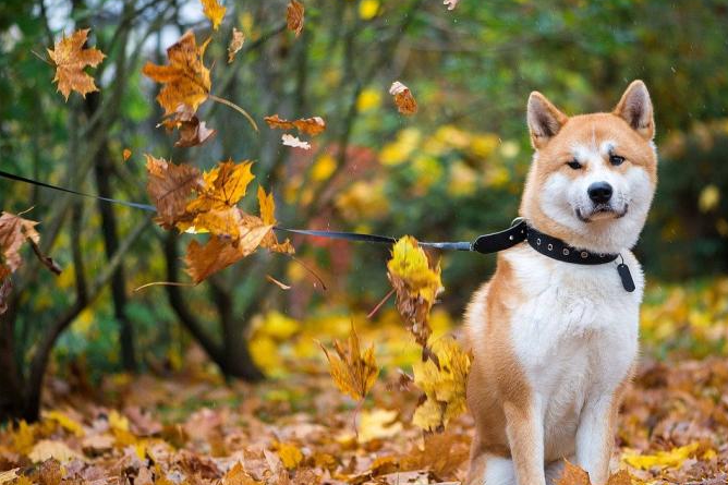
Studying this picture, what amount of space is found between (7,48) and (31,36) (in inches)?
26.8

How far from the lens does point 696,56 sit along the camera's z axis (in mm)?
10535

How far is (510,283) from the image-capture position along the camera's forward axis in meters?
2.98

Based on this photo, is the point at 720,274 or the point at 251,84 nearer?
the point at 251,84

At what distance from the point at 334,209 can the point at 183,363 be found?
2.46m

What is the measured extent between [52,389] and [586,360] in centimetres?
394

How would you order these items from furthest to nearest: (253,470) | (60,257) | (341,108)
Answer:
(341,108) → (60,257) → (253,470)

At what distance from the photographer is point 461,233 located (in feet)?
32.3

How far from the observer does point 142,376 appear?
685cm

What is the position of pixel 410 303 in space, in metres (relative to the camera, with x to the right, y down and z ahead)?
(0.15, 0.20, 3.03)

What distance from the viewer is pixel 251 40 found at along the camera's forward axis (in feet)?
20.4

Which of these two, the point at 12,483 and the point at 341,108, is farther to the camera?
the point at 341,108

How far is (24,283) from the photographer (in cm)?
479

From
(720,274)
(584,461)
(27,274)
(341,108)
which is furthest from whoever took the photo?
(720,274)

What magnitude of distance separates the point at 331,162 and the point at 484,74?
2.11 m

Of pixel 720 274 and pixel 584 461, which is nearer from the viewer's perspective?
pixel 584 461

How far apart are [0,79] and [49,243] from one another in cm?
94

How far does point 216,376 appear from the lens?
7.29m

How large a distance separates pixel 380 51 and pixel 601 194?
4840 mm

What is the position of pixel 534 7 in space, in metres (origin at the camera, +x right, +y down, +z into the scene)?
(1.59, -2.20, 8.41)

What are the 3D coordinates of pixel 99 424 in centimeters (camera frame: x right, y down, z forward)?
(-136, 94, 477)

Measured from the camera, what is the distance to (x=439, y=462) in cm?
374

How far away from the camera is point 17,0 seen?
450 centimetres
